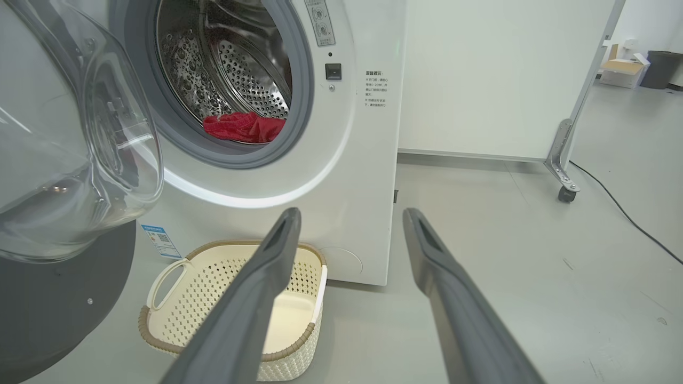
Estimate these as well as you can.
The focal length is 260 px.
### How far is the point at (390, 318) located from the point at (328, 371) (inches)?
Best guess: 5.9in.

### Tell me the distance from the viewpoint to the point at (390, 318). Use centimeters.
Around 52.0cm.

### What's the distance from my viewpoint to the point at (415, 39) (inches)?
Close to 31.0in.

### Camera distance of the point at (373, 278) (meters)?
It's 0.542m away.

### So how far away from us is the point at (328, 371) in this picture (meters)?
0.446m from the camera.

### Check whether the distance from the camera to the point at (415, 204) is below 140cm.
Yep

